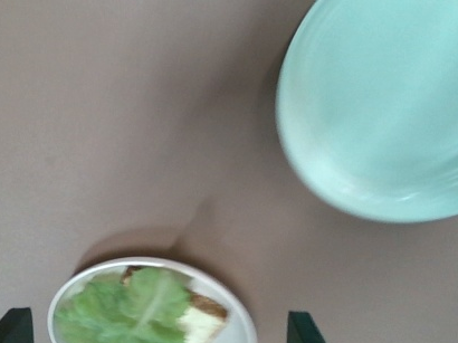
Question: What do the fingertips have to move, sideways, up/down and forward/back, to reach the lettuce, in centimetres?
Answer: 6.0 left / 12.6 down / 24.0 forward

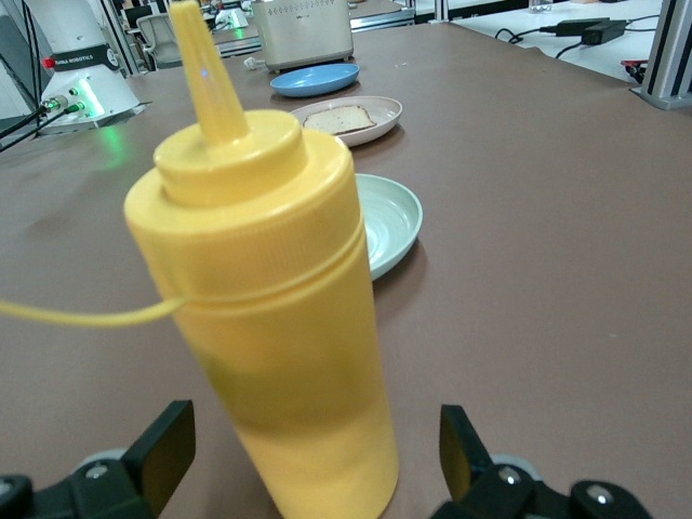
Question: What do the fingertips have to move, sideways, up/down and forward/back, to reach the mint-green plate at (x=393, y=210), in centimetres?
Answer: 5.4 right / 8.0 up / 23.8 forward

